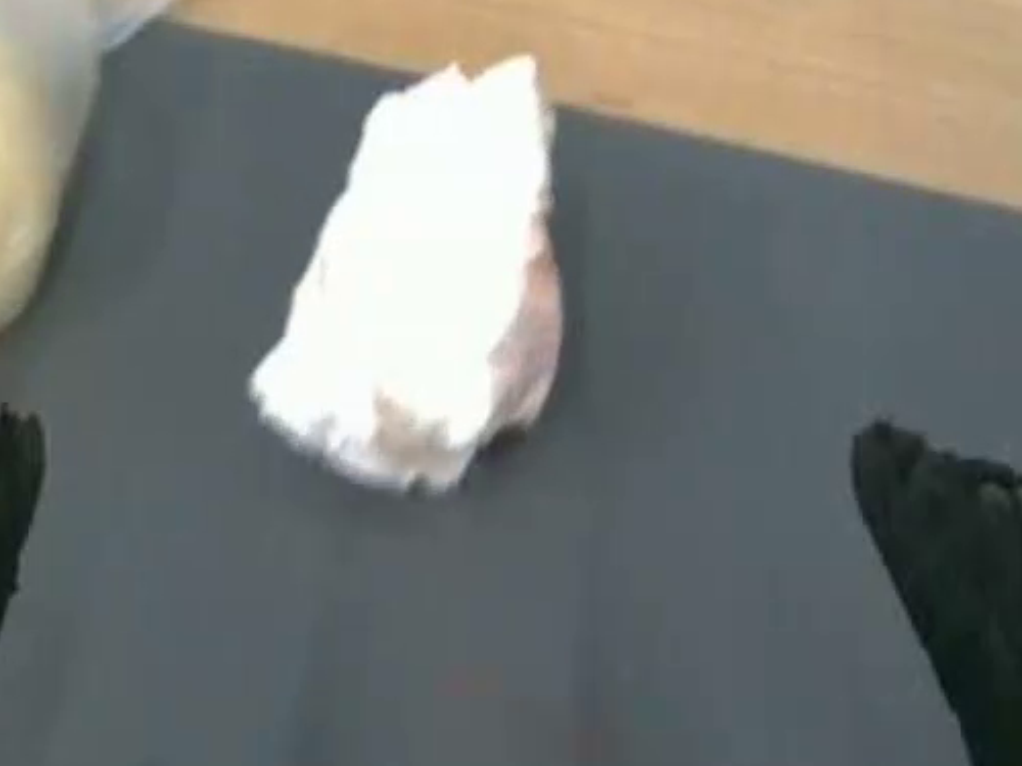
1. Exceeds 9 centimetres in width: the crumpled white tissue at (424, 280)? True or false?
False
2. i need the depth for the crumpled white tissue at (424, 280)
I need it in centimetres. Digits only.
20.8
